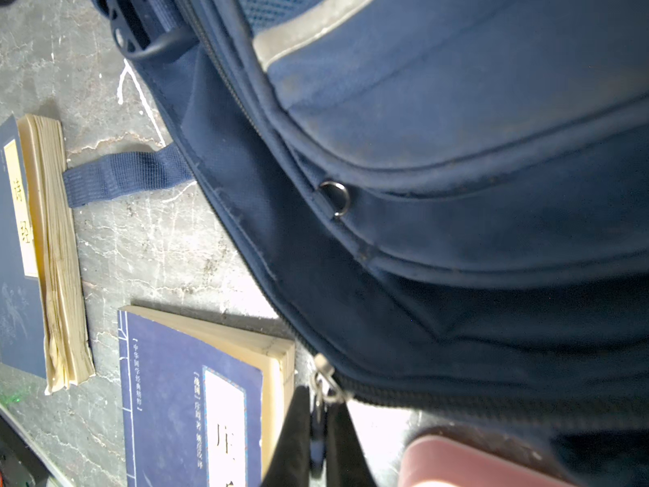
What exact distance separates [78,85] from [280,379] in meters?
0.23

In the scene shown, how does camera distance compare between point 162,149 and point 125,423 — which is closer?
point 162,149

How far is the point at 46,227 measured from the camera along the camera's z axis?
19.2 cm

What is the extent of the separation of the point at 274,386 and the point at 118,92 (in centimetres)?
19.7

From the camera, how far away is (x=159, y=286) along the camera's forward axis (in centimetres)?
18.1

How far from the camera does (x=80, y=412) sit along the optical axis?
0.23 meters

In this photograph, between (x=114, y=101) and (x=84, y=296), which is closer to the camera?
(x=114, y=101)

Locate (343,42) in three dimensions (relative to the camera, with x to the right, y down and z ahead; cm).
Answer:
(0.5, -4.6, 6.6)

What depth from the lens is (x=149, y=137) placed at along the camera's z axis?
0.17 m

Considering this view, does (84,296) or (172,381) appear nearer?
(172,381)

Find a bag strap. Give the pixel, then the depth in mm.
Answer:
[127,177], 167 mm

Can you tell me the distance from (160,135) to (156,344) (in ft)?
0.40

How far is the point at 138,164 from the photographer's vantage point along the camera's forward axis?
0.535 ft

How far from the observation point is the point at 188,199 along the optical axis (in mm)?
165

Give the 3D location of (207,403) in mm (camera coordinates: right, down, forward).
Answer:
(-66, 85, 153)

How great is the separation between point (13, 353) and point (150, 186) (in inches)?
8.74

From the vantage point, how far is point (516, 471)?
11.5 centimetres

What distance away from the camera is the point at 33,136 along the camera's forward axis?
185 millimetres

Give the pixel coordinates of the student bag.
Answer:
(494, 169)
